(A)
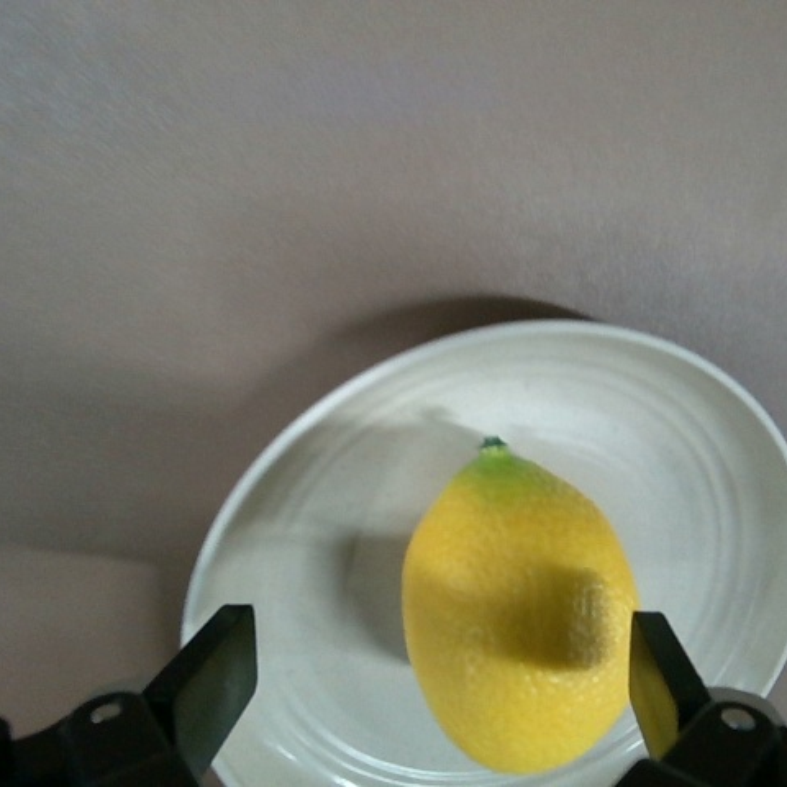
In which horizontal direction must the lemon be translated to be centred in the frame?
left
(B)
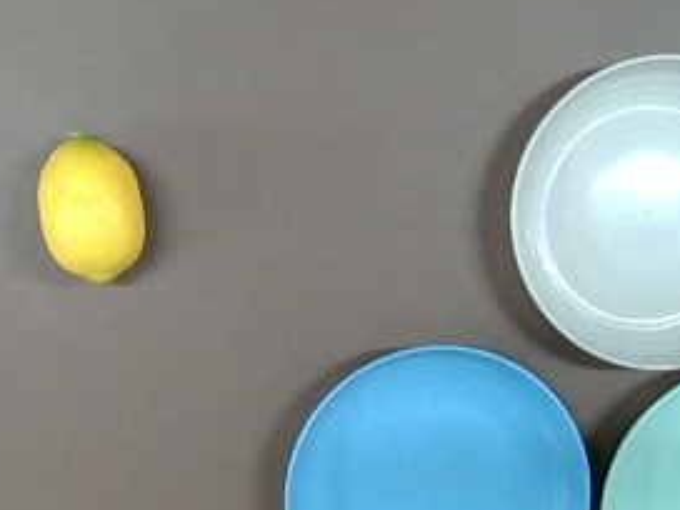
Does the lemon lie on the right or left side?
left
